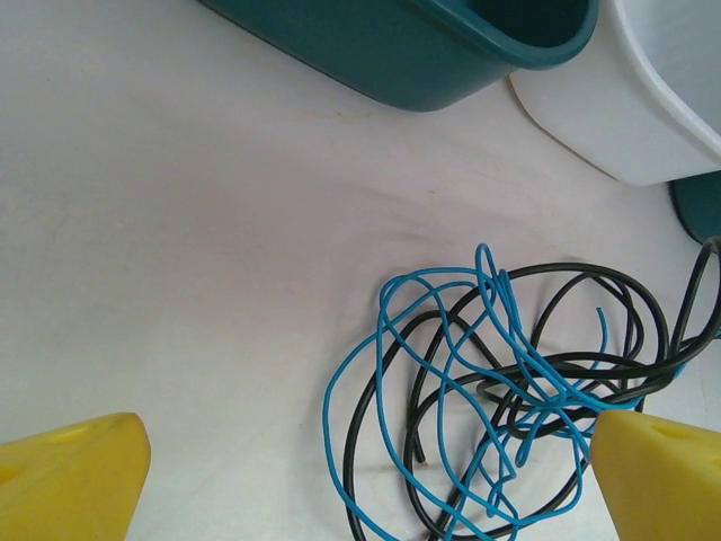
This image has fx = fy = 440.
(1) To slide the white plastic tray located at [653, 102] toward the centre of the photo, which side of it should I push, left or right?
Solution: Right
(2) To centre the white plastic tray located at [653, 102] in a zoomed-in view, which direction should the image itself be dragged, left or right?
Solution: Left
